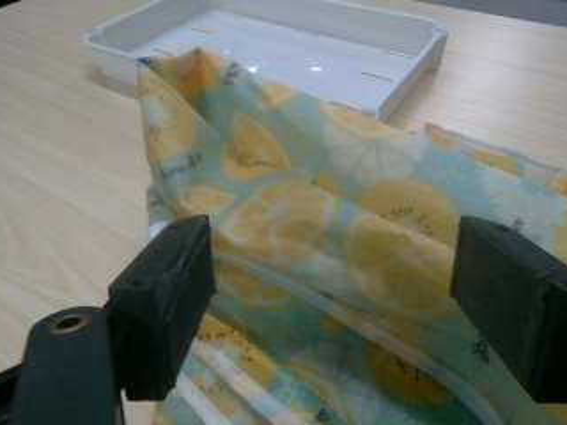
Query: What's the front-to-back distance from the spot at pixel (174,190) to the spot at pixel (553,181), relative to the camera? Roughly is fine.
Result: 9 cm
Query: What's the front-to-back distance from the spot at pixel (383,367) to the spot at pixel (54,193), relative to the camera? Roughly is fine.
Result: 12 cm
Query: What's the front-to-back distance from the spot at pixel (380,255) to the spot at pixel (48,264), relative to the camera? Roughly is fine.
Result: 12 cm
